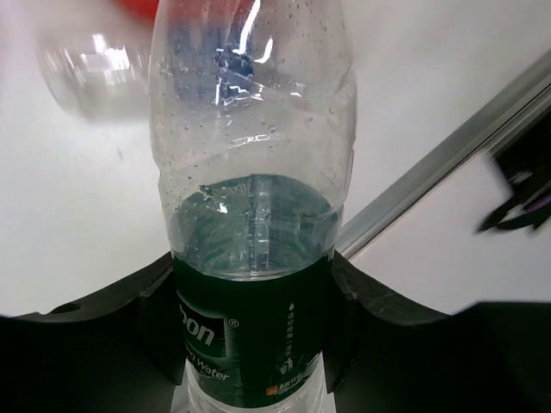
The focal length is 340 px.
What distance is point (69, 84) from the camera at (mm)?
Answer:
Relative to the camera, point (69, 84) sits at a depth of 315 mm.
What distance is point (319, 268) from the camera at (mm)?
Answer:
Relative to the camera, point (319, 268) sits at a depth of 101 mm.
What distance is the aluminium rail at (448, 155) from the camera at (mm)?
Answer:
Relative to the camera, the aluminium rail at (448, 155) sits at a depth of 401 mm.
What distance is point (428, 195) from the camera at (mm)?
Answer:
Relative to the camera, point (428, 195) sits at a depth of 393 mm.
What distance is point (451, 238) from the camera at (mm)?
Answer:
Relative to the camera, point (451, 238) sits at a depth of 398 mm.
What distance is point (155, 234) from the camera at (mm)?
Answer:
Relative to the camera, point (155, 234) sits at a depth of 341 mm.
